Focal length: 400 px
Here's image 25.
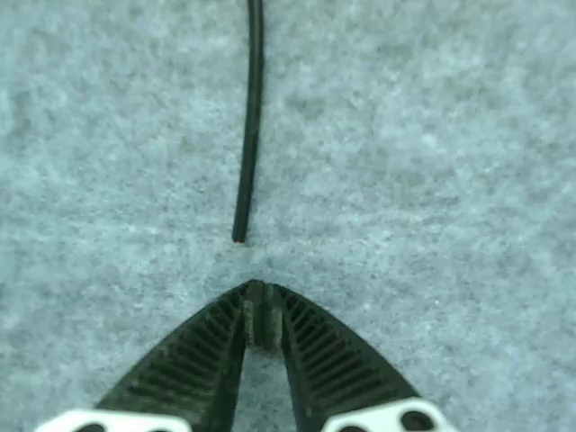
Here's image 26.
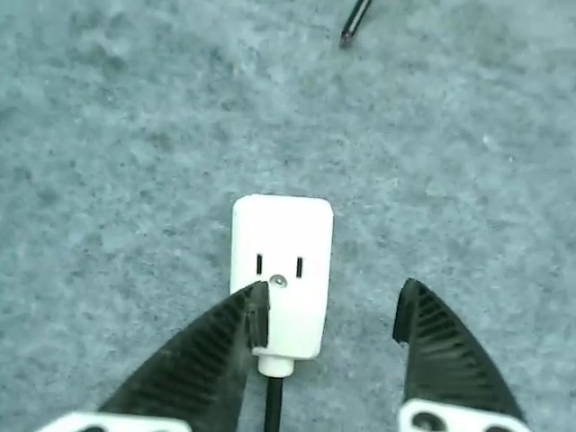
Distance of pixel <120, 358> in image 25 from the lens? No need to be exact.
15 cm.

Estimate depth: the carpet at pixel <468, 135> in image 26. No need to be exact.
14 cm.

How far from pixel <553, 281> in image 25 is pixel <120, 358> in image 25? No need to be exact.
15 cm.

